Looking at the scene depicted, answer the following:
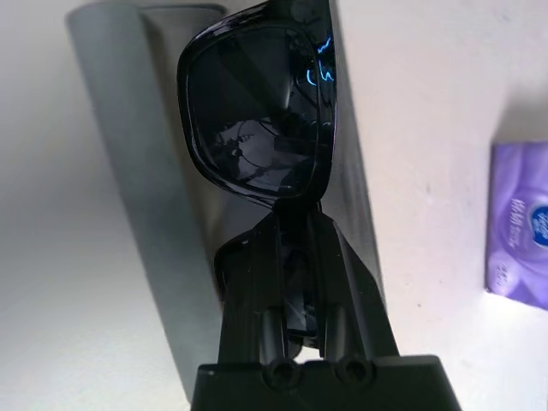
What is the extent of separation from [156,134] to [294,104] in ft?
0.197

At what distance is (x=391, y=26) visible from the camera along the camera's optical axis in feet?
0.683

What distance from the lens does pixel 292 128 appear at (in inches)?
4.47

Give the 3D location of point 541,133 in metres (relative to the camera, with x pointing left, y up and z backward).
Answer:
(-0.241, 0.063, -0.294)

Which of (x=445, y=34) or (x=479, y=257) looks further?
(x=479, y=257)

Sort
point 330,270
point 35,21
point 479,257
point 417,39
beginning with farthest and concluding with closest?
1. point 479,257
2. point 417,39
3. point 35,21
4. point 330,270

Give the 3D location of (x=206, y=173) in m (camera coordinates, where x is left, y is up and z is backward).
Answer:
(0.023, 0.012, -0.125)

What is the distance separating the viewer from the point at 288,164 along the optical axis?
0.117 meters

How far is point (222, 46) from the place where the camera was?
11.0 centimetres

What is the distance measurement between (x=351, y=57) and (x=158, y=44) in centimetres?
10.9

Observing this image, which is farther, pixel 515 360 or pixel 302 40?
pixel 515 360

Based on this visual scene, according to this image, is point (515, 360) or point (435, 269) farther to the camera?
point (515, 360)

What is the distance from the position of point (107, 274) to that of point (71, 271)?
0.014 meters

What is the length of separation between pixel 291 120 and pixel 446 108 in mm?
175

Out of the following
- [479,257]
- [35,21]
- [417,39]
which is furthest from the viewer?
[479,257]

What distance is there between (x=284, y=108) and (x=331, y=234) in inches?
1.75

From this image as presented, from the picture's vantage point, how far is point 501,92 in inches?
10.39

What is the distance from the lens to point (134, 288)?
0.495 ft

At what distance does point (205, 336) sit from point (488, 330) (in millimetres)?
251

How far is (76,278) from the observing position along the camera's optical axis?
0.140 metres

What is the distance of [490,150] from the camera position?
0.860ft

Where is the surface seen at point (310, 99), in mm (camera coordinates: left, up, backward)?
(-13, 34, -109)

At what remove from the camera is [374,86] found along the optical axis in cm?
20.5
